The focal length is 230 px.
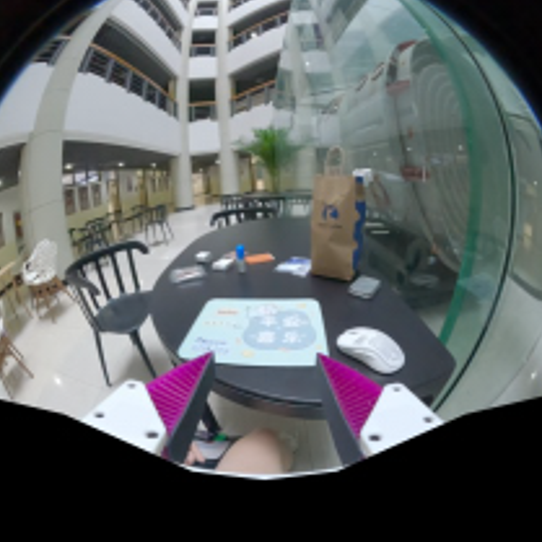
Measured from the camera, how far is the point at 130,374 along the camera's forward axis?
46.13 inches

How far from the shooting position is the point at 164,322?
1.509 feet

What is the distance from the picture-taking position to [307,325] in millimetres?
437

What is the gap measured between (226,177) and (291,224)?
262.32 inches

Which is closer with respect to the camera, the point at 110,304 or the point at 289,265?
the point at 289,265

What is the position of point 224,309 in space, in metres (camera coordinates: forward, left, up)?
(0.504, 0.106, -0.088)

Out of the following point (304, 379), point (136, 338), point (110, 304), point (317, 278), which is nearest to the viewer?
point (304, 379)

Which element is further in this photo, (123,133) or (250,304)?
(123,133)

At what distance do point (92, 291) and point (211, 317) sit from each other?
0.651 meters

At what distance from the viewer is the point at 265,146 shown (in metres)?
4.455

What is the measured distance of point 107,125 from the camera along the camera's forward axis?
9.468 ft

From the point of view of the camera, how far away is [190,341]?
399mm

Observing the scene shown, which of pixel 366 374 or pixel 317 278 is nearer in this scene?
pixel 366 374

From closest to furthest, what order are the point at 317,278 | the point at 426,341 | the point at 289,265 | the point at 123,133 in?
the point at 426,341
the point at 317,278
the point at 289,265
the point at 123,133

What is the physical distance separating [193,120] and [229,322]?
28.619 feet

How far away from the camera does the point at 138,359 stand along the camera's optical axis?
1325mm

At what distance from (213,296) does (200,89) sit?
30.635 ft

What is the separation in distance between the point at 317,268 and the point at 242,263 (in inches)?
9.14

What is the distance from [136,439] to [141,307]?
1259mm

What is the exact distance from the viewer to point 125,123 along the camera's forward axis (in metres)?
3.487

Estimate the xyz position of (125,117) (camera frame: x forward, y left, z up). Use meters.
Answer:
(3.408, 3.283, 3.535)

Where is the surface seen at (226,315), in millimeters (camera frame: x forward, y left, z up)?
(482, 96, -96)

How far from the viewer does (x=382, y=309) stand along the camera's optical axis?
18.30 inches
